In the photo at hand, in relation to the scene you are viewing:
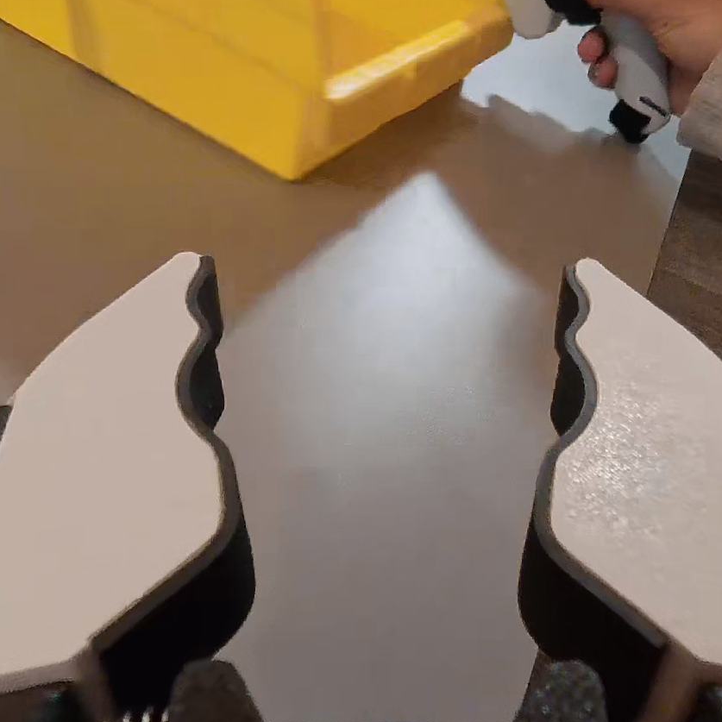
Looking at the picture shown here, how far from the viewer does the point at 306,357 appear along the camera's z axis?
9.74 inches

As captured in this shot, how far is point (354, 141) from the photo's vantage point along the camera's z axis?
0.323 metres

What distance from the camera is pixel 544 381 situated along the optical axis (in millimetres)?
262

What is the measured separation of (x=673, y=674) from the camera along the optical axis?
0.063m

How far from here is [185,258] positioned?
0.123 metres

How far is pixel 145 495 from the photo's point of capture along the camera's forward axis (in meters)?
0.080

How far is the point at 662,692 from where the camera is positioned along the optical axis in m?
0.065
